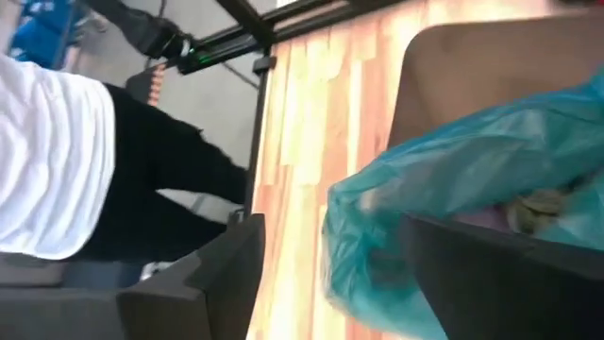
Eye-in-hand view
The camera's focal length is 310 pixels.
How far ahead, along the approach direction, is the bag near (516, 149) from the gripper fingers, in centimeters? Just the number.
5.2
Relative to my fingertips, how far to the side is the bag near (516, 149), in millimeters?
right 97
